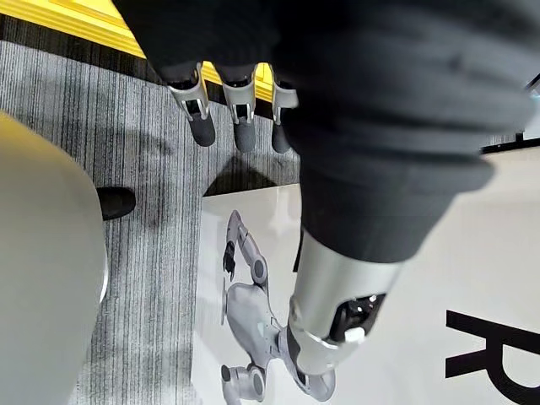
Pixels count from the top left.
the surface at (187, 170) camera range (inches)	23.6
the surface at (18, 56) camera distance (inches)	17.5
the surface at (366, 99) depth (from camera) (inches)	1.8
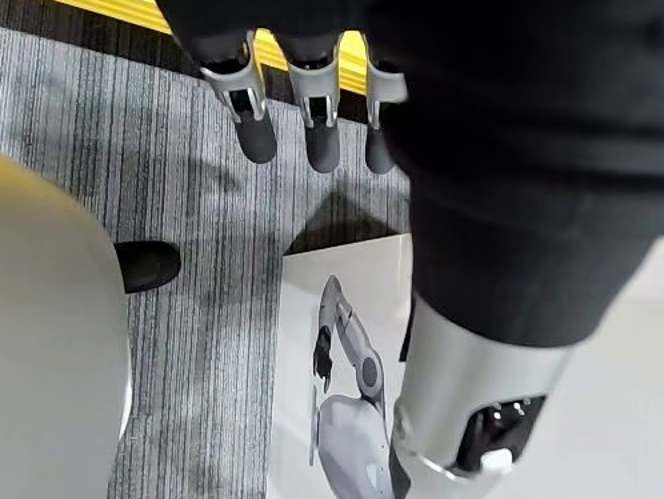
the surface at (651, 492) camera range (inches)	6.1
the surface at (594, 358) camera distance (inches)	7.3
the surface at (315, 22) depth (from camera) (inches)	2.7
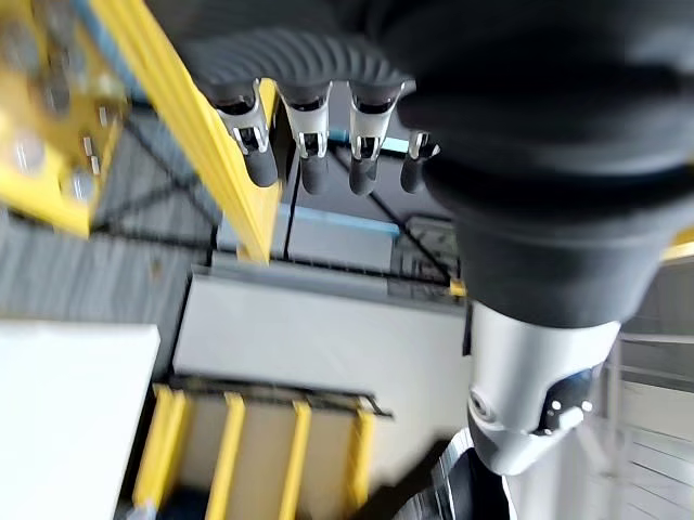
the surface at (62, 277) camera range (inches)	37.7
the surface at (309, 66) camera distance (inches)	2.7
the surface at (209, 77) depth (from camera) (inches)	3.2
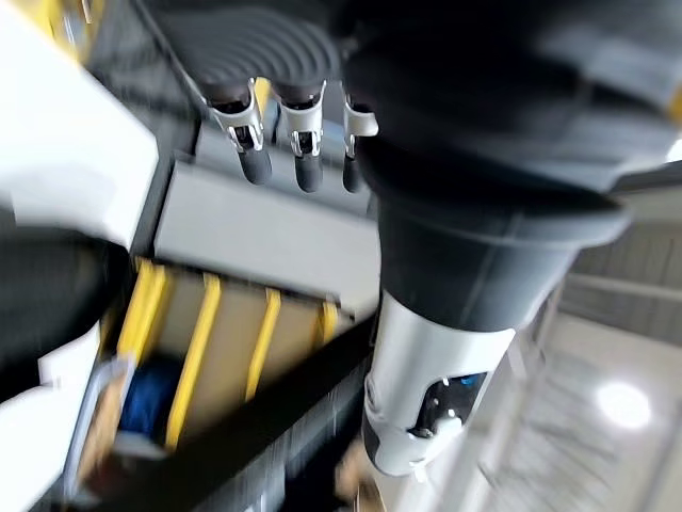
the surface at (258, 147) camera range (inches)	6.5
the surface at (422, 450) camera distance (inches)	3.0
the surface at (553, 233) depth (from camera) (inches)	1.9
